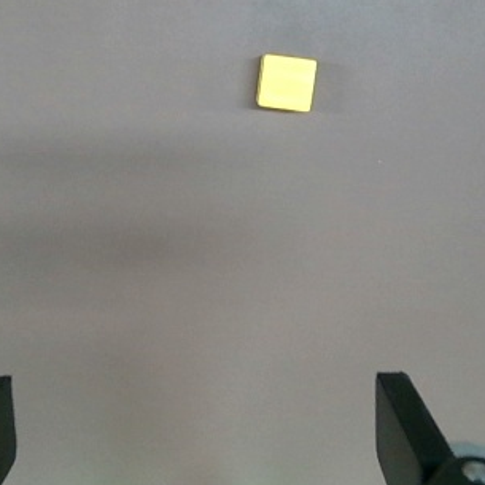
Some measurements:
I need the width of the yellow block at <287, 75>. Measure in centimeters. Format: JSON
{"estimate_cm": 5.1}

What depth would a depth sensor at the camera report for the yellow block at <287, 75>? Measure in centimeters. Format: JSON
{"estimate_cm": 58.1}

